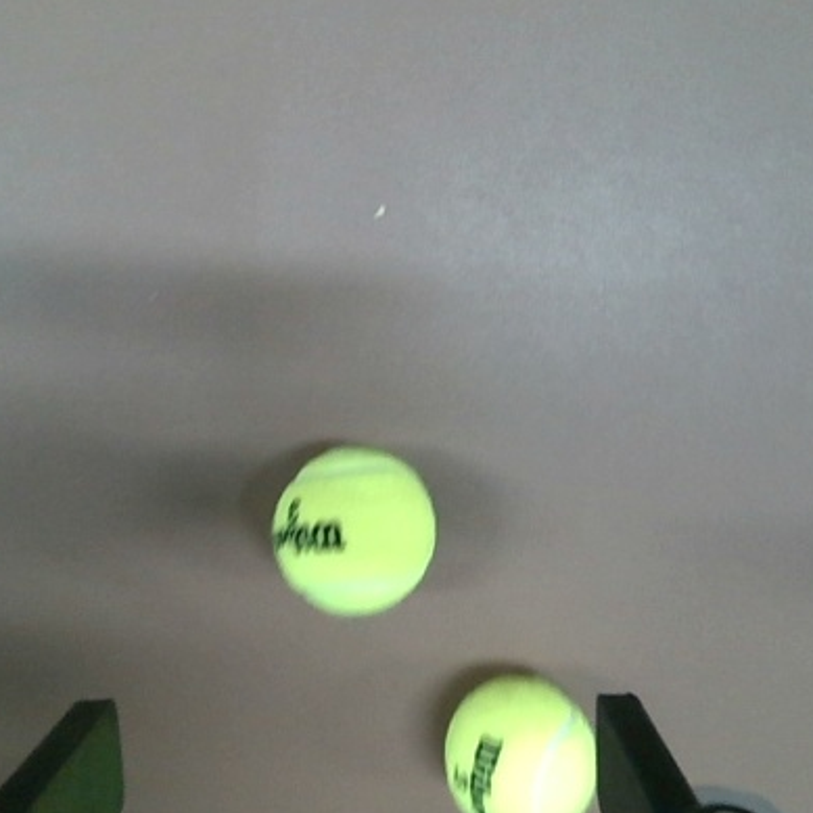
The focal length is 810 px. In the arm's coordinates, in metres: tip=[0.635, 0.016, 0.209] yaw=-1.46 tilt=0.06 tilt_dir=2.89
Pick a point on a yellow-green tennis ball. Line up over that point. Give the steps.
Yellow-green tennis ball: at (354, 521)
Where the gripper would land: (388, 505)
Error right in the image: about -0.013 m
Error up in the image: about -0.006 m
Image right, in the arm's axes = (cos(yaw), sin(yaw)) = (cos(-1.46), sin(-1.46)) = (0.111, -0.994)
Image up, in the arm's axes = (-sin(yaw), cos(yaw)) = (0.994, 0.111)
Move = error right * image right + error up * image up = -0.013 * (0.111, -0.994) + (-0.006) * (0.994, 0.111) = (-0.007, 0.012) m
New position = tip + move = (0.635, 0.016) + (-0.007, 0.012) = (0.628, 0.028) m
Length of the move = sqrt((-0.007)^2 + 0.012^2) = 0.014 m
Already lined up (within 0.02 m)? 0.014 < 0.02, so yes
